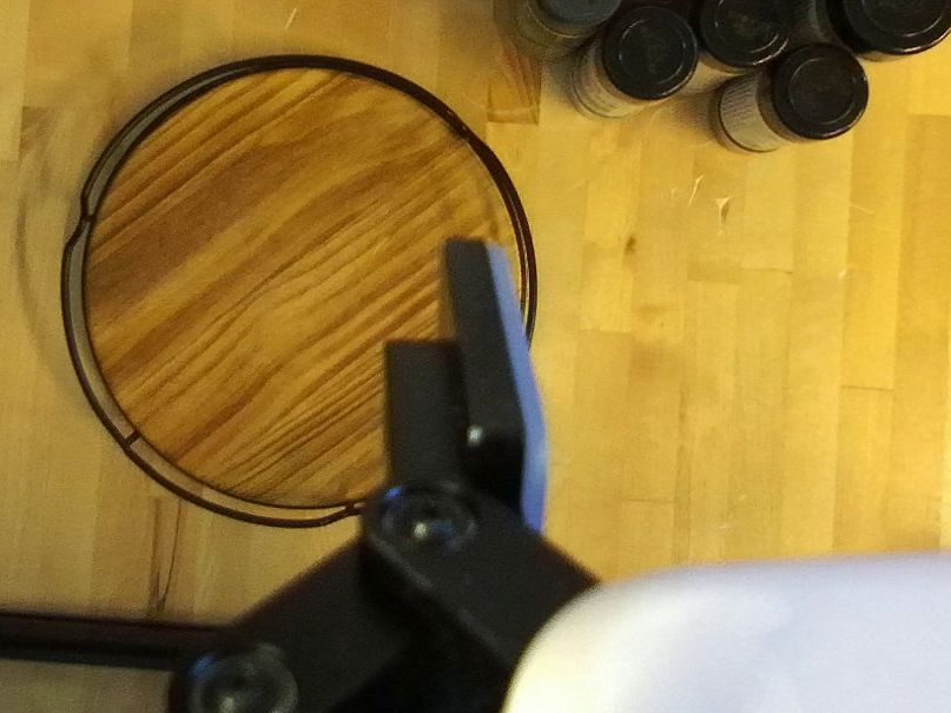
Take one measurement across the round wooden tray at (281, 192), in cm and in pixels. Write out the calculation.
True size: about 24.5 cm
Edge pixels: (120, 444), (442, 104)
Size in the image = sqrt((442 - 120)^2 + (444 - 104)^2) = 468 px
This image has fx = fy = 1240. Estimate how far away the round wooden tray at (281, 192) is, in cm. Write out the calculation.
Distance = focal length * true size / size in the image = 1240 * 24.5 / 468 = 64.9 cm
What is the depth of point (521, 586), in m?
0.098
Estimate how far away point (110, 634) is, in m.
0.657
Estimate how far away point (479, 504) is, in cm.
10.6
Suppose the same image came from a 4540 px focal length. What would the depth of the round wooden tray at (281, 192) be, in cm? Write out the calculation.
Distance = focal length * true size / size in the image = 4540 * 24.5 / 468 = 237.7 cm
